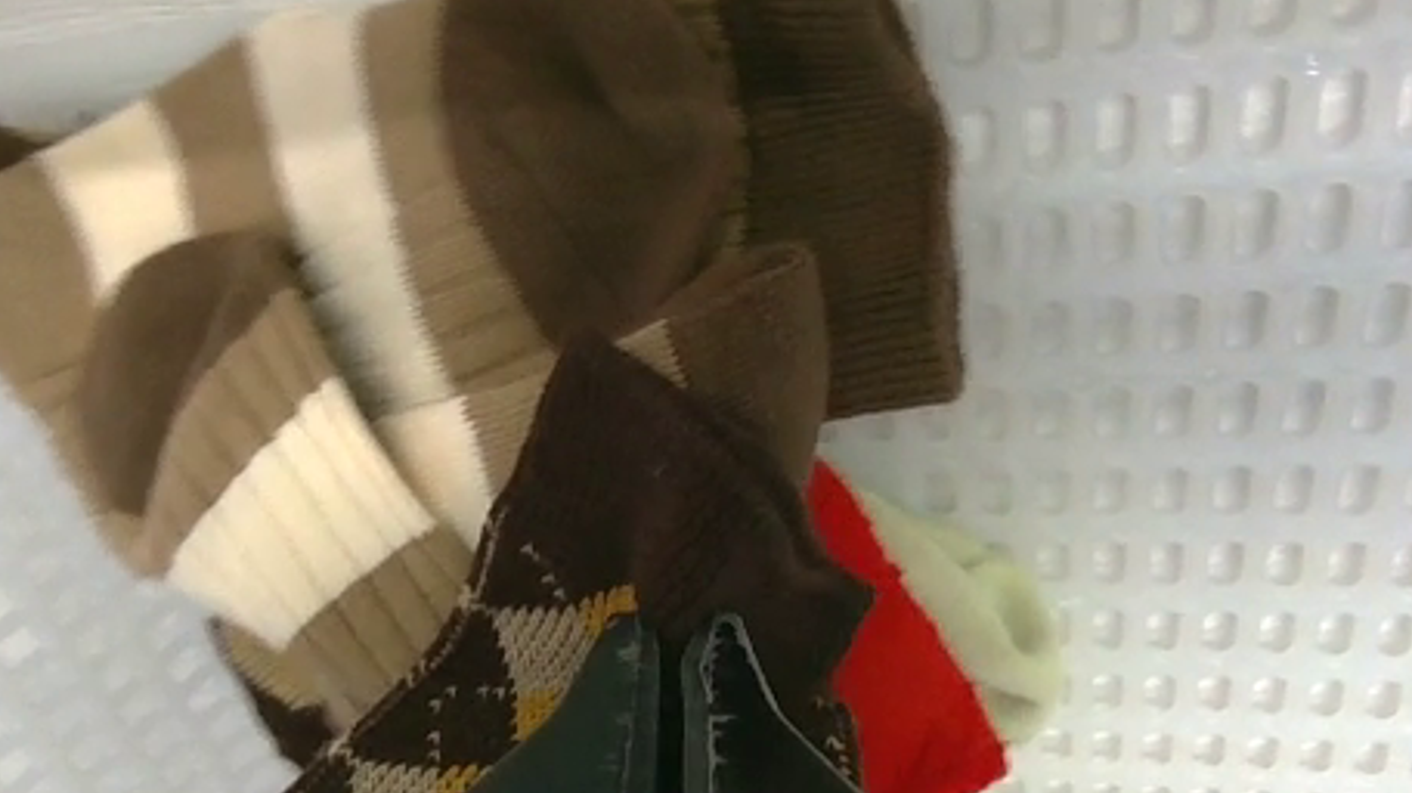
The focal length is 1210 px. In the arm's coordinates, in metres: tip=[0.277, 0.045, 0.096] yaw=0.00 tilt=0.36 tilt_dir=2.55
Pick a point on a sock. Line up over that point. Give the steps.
Sock: at (843, 165)
Spot straight below the gripper: (809, 349)
Gap right in the picture ~ 0.007 m
Gap up in the picture ~ 0.042 m
Picture right, in the arm's axes = (cos(yaw), sin(yaw)) = (cos(0.00), sin(0.00)) = (1.000, 0.000)
Picture up, in the arm's axes = (-sin(yaw), cos(yaw)) = (0.000, 1.000)
Move = gap right * picture right + gap up * picture up = 0.007 * (1.000, 0.000) + 0.042 * (0.000, 1.000) = (0.007, 0.042) m
Target = tip + move = (0.277, 0.045) + (0.007, 0.042) = (0.284, 0.087) m
Length of the move = sqrt(0.007**2 + 0.042**2) = 0.043 m
Lined up before the move (within 0.02 m)? 0.043 >= 0.02, so no
